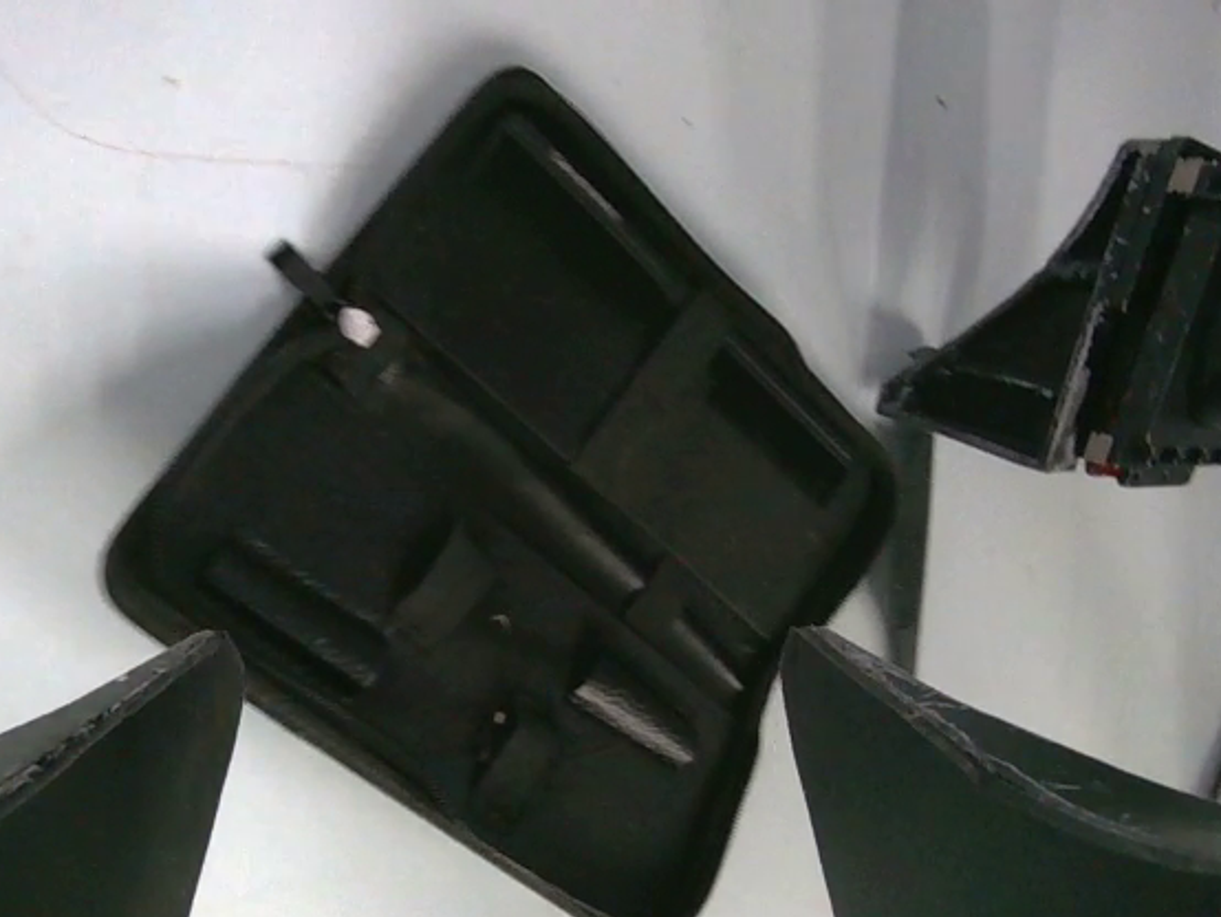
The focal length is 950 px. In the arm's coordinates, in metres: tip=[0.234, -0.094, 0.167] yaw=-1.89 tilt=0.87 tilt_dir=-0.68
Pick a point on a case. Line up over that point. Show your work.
Case: at (501, 530)
Spot straight below the gripper: (335, 566)
Gap right in the image: about 0.058 m
Gap up in the image: about 0.007 m
Image right, in the arm's axes = (cos(yaw), sin(yaw)) = (cos(-1.89), sin(-1.89)) = (-0.314, -0.949)
Image up, in the arm's axes = (-sin(yaw), cos(yaw)) = (0.949, -0.314)
Move = gap right * image right + gap up * image up = 0.058 * (-0.314, -0.949) + 0.007 * (0.949, -0.314) = (-0.012, -0.057) m
Target = tip + move = (0.234, -0.094) + (-0.012, -0.057) = (0.222, -0.151) m
Length of the move = sqrt((-0.012)^2 + (-0.057)^2) = 0.058 m
Lined up before moving (within 0.02 m)? 0.058 >= 0.02, so no
